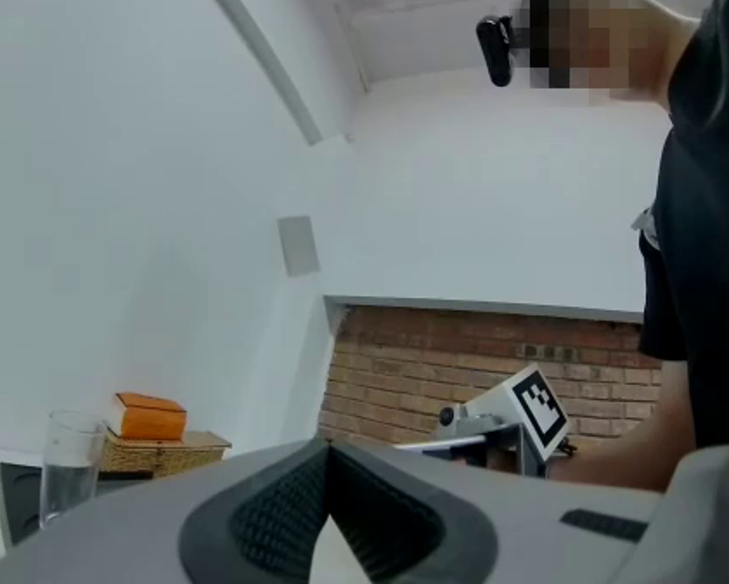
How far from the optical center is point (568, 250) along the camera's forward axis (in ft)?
2.542

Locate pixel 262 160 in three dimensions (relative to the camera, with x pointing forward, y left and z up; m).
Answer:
(0.838, 0.348, 0.475)

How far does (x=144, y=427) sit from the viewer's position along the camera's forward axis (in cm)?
36.5

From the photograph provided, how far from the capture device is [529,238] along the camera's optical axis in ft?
2.732

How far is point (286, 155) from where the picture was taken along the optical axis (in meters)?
0.960

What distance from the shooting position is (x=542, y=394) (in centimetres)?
19.0

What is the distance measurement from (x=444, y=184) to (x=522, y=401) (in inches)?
40.11

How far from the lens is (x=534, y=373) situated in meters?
0.202

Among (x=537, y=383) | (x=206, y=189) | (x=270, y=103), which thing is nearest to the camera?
(x=537, y=383)

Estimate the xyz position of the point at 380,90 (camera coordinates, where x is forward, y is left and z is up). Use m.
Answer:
(1.535, -0.133, 1.329)

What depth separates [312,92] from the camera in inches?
39.97

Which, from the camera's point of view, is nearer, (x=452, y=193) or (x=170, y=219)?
(x=170, y=219)

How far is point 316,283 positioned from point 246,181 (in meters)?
0.427

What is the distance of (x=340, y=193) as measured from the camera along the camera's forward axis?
109.2 centimetres

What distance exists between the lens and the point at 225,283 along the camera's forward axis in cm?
70.8

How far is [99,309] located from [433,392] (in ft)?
3.137

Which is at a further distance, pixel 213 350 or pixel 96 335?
pixel 213 350

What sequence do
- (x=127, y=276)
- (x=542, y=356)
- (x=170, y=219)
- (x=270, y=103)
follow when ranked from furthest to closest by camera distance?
(x=270, y=103)
(x=542, y=356)
(x=170, y=219)
(x=127, y=276)

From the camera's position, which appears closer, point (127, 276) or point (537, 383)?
point (537, 383)

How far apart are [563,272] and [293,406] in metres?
0.978

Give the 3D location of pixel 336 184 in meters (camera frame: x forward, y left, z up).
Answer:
(1.059, 0.109, 0.451)

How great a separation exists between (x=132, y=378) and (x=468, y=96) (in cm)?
189.3

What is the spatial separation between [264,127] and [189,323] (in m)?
0.733
